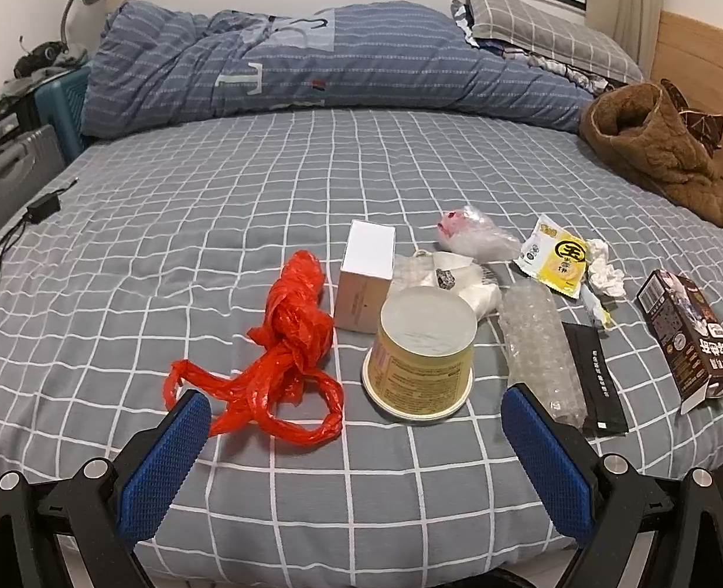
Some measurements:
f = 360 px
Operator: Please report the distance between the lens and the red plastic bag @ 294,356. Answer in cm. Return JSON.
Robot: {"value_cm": 24.6}
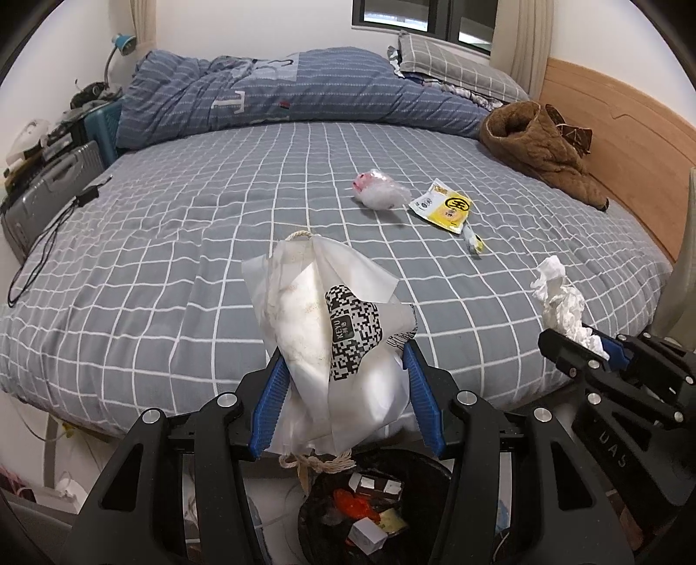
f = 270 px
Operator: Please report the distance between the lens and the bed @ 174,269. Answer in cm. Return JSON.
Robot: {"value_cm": 27.4}
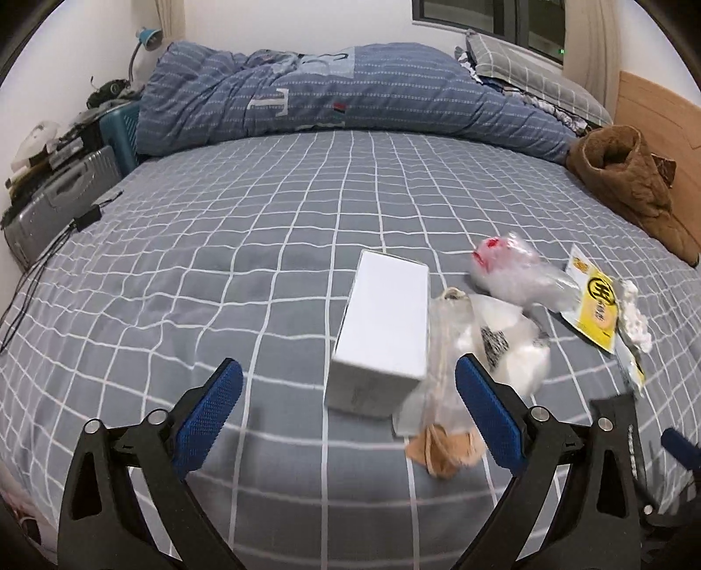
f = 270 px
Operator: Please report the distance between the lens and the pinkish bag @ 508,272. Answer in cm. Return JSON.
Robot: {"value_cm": 17.9}
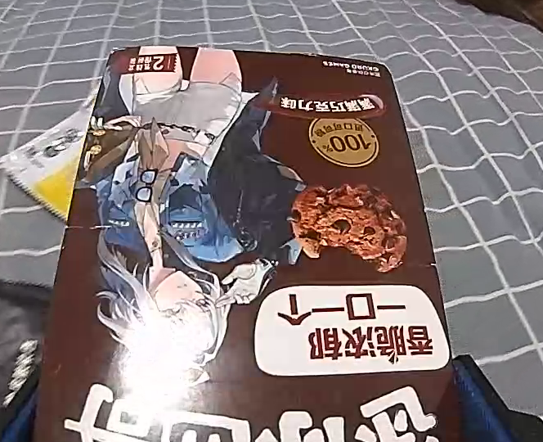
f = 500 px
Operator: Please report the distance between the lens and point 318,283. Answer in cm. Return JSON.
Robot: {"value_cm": 10.9}
